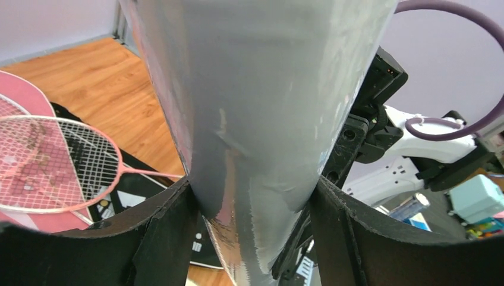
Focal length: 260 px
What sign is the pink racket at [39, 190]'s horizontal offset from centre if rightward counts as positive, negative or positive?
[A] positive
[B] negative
B

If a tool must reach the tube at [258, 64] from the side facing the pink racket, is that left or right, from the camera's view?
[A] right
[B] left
B

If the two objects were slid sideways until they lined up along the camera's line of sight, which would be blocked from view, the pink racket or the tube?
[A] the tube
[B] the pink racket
B

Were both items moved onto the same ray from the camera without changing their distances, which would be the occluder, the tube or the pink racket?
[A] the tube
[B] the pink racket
A

